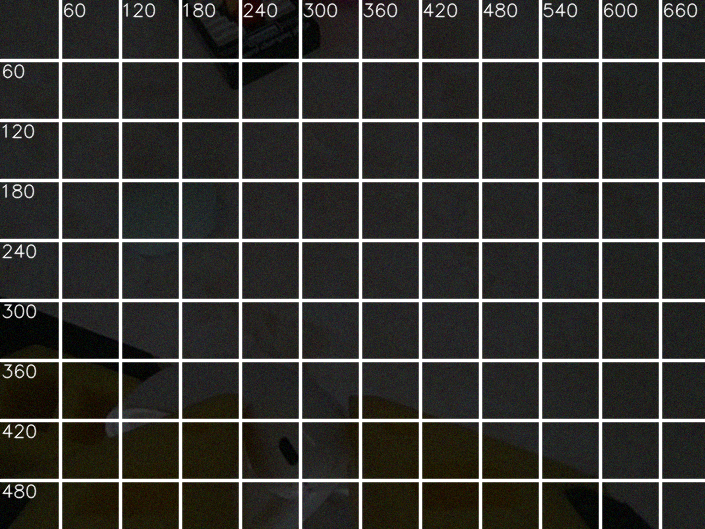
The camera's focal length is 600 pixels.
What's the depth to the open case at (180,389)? The range from the camera to the open case at (180,389) is 3.9 in.
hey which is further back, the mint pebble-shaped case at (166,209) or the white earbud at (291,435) Of the mint pebble-shaped case at (166,209) and the white earbud at (291,435), the one farther from the camera is the mint pebble-shaped case.
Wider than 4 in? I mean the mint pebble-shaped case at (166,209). No.
